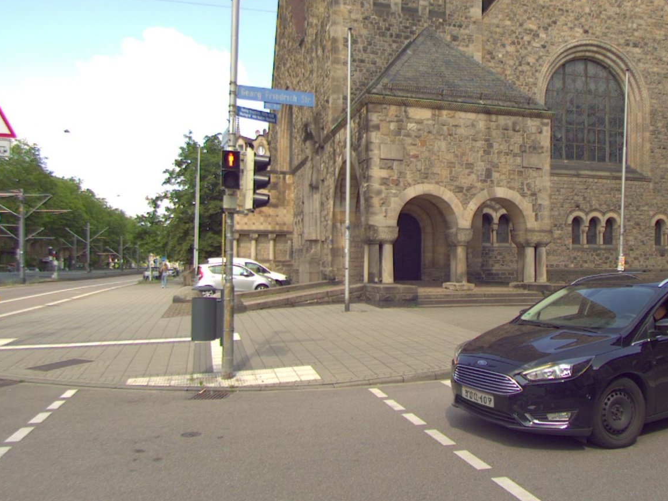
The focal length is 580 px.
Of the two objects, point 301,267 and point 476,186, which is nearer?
point 476,186

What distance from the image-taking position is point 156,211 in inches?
2199

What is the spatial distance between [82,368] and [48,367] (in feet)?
2.05

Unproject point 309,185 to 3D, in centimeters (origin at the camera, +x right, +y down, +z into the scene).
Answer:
(-109, -290, 2711)

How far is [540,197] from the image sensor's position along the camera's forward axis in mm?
20520

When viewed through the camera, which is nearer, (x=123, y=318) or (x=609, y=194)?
(x=123, y=318)

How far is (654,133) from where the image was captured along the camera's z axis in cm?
3015

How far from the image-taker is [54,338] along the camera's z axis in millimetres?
12433

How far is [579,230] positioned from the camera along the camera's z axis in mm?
29467

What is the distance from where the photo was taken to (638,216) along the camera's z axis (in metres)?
29.8

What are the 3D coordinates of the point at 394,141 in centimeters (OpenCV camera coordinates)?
(204, -351, 1928)

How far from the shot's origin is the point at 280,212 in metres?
34.3

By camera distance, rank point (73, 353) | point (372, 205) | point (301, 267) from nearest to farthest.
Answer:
point (73, 353), point (372, 205), point (301, 267)

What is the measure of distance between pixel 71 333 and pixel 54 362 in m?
3.50

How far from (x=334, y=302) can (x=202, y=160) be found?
106ft

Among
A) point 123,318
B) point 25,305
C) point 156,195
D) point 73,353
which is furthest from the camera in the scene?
point 156,195

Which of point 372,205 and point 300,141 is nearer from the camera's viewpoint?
point 372,205

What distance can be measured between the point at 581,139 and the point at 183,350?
25887 millimetres

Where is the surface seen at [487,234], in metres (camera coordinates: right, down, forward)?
(7.63, -0.78, 28.21)

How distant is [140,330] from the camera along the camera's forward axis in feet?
43.8

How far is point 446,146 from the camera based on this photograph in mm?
19705

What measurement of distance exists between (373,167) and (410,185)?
141 centimetres

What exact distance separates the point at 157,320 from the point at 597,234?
23.5 meters
